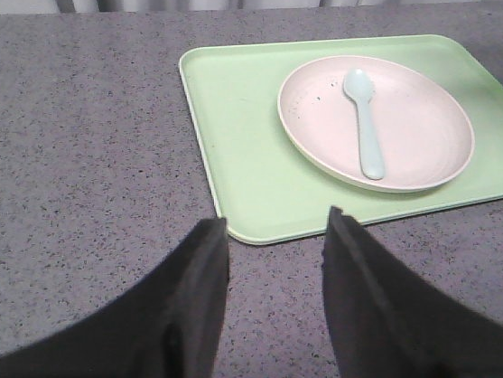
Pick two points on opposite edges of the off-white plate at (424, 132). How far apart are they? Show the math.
Actual size ≈ 19.5 cm
Edges: (278, 96), (472, 152)
Size in the image = √((472 - 278)² + (152 - 96)²) = 202 px
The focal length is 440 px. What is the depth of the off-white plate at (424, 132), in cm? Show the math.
Depth = focal length · actual size / size in the image = 440 · 19.5 / 202 = 42.5 cm
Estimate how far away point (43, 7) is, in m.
0.549
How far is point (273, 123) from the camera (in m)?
0.457
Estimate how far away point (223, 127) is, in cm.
44.4
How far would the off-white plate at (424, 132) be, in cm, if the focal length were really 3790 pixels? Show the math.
Depth = focal length · actual size / size in the image = 3790 · 19.5 / 202 = 365.9 cm
